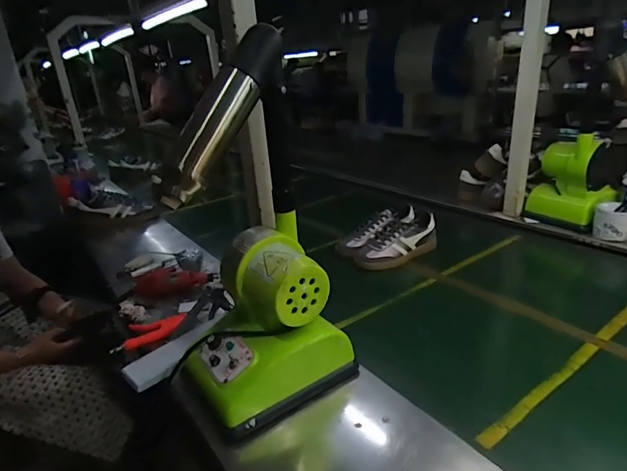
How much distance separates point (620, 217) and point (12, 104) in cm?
173.5

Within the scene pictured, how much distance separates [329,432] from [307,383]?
0.169m

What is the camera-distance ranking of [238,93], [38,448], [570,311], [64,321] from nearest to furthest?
[238,93] < [38,448] < [64,321] < [570,311]

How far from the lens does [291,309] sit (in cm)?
60.4

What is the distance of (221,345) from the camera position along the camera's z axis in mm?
653

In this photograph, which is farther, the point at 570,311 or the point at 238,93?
the point at 570,311

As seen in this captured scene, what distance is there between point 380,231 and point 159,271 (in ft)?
1.861

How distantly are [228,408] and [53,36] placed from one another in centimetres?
224.9

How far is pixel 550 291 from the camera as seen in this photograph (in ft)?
4.234

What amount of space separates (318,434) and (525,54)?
1.045 meters

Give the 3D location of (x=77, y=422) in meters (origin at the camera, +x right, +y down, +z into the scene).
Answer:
(-0.523, 0.414, 0.929)

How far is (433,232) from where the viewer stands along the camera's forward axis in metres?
1.141

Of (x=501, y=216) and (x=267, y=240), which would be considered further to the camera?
(x=501, y=216)

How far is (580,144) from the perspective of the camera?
1079 millimetres

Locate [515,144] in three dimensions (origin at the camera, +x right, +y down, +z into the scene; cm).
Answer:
(56.7, -25.6, 118.7)

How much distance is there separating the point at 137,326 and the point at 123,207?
27.79 inches

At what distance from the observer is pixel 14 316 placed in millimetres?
1067

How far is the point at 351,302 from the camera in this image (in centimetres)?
113.5

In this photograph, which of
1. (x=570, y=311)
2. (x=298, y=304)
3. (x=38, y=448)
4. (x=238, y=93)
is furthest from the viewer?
(x=570, y=311)

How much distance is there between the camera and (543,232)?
3.991 ft

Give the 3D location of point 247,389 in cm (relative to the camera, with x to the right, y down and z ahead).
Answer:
(-9.1, 21.2, 58.0)

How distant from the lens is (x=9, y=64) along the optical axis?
4.141 feet

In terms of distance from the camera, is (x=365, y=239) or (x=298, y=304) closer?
(x=298, y=304)
